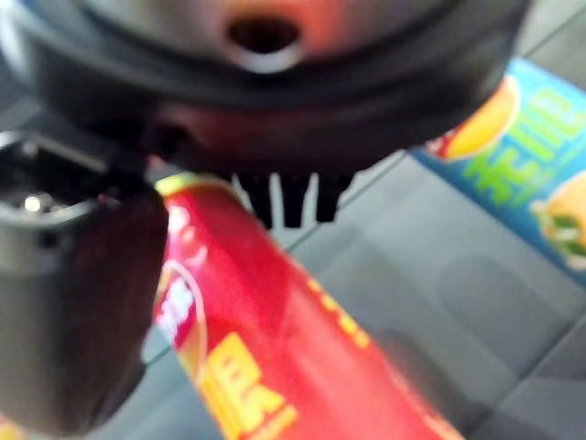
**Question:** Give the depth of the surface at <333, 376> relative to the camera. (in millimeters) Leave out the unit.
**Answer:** 65

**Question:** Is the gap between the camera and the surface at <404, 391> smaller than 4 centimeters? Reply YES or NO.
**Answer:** NO

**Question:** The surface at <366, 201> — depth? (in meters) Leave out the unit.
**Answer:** 0.268

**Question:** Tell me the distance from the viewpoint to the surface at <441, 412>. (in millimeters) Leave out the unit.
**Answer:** 195

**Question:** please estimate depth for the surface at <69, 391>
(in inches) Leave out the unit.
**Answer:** 2.6

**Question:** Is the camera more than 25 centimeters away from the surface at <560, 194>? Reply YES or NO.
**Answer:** NO

